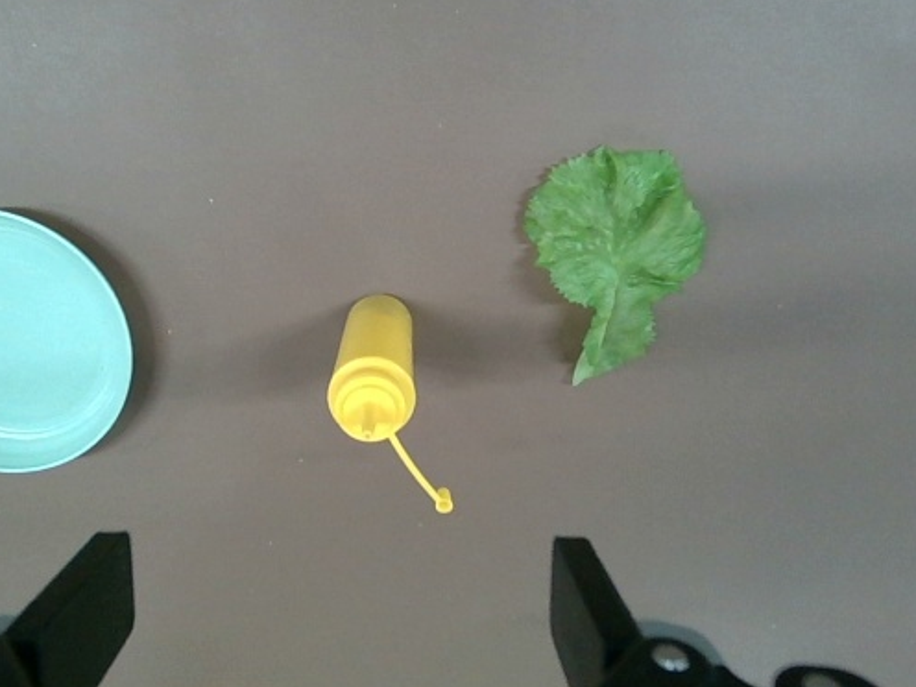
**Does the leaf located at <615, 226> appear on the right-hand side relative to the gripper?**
yes

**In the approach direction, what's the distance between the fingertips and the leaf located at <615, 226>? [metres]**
0.329 m

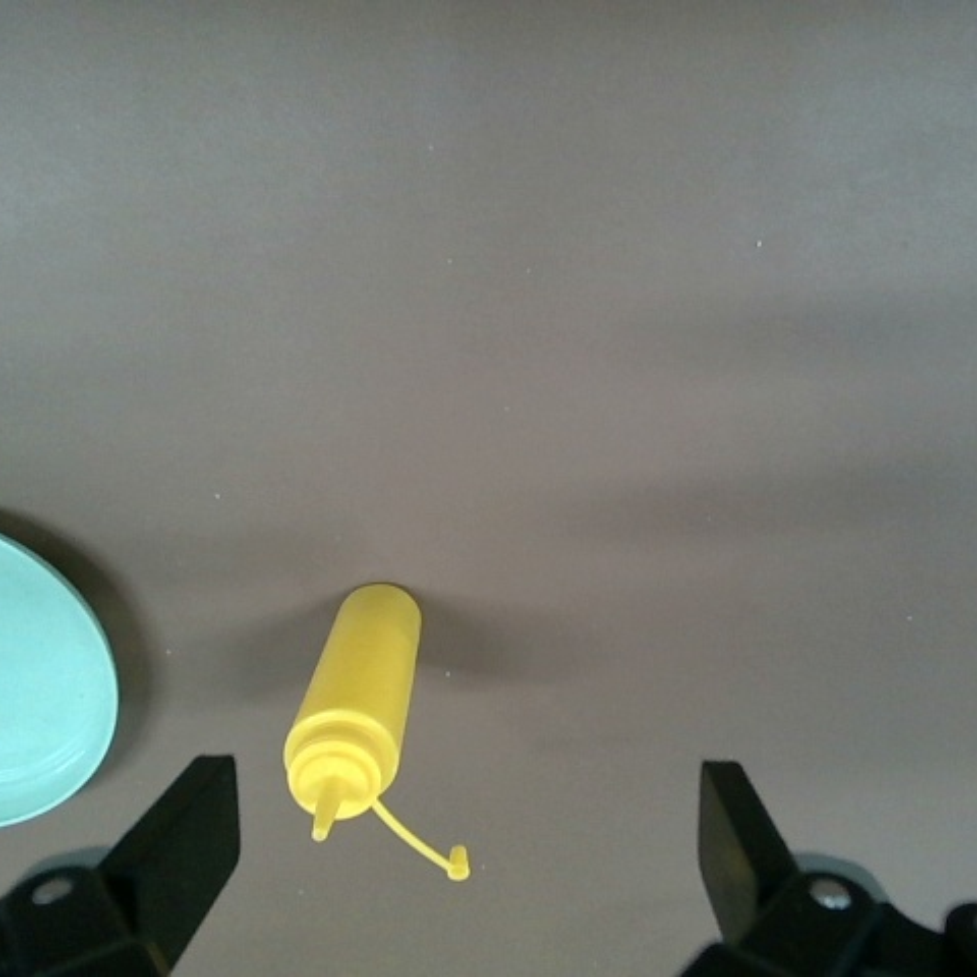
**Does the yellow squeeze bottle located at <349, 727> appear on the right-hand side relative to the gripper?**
no

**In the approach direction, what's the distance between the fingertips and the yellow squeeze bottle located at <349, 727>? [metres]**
0.155 m

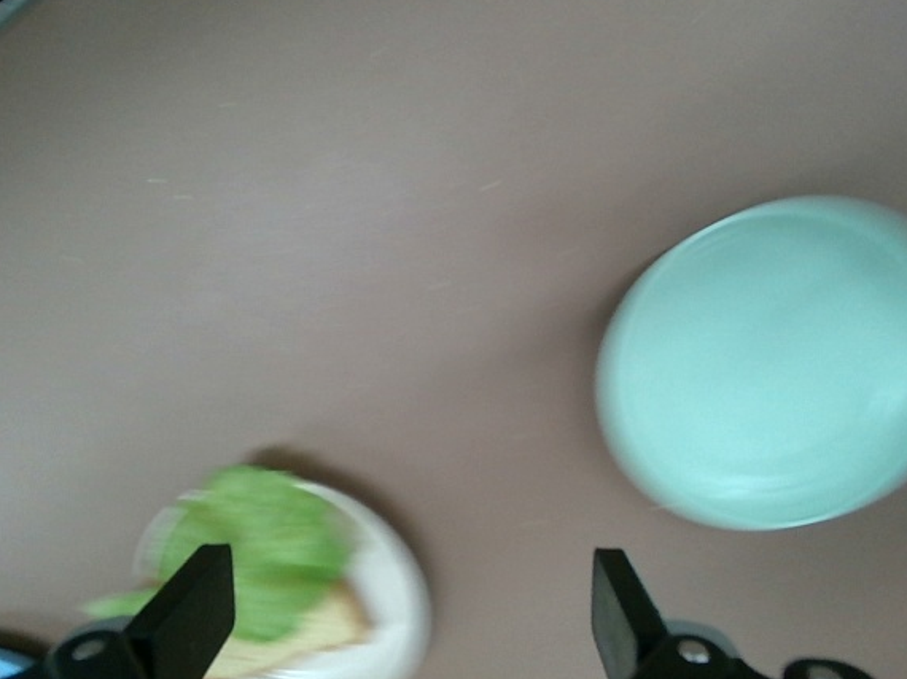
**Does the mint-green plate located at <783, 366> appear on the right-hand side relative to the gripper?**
yes

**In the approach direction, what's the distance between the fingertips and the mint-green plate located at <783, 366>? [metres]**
0.211 m

